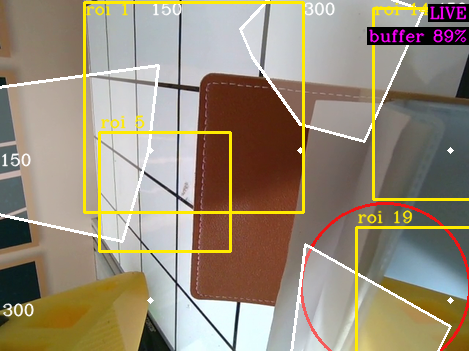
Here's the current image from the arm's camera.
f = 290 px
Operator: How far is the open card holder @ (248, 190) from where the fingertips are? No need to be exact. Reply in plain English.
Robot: 3cm.
